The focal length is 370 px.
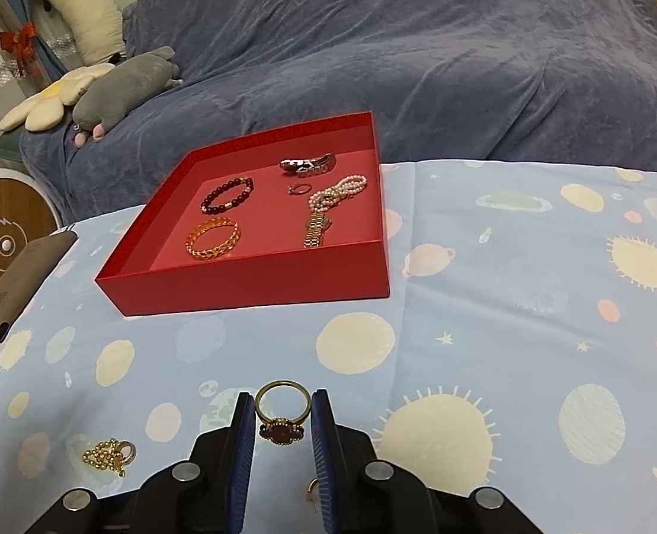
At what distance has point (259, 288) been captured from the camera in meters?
0.256

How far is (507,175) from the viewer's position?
0.328 m

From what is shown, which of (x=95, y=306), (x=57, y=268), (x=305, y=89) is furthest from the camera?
(x=305, y=89)

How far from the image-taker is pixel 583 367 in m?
0.177

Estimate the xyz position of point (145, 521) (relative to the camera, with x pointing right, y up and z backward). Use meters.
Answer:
(-0.035, -0.049, -0.052)

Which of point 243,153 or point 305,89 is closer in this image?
point 243,153

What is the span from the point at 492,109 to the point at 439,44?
0.805 ft

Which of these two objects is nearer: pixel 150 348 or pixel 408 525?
pixel 408 525

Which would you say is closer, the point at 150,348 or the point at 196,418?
the point at 196,418

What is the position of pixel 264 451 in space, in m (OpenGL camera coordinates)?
(-0.034, -0.104, -0.185)

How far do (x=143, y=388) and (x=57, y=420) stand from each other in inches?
3.79

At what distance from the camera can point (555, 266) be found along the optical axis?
0.236 meters

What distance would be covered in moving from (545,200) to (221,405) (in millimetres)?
320

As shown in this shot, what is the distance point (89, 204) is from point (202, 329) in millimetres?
1032

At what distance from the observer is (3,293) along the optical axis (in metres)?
0.386

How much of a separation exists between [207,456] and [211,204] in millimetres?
370

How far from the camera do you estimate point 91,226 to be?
19.03 inches

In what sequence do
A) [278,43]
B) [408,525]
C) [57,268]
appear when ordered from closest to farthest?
[408,525] < [57,268] < [278,43]

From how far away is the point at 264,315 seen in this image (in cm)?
26.3

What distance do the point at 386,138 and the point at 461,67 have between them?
24.3cm

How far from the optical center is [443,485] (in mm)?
152

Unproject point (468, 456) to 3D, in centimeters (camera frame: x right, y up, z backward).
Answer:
(7.6, -9.4, -16.0)

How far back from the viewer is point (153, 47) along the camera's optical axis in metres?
1.205
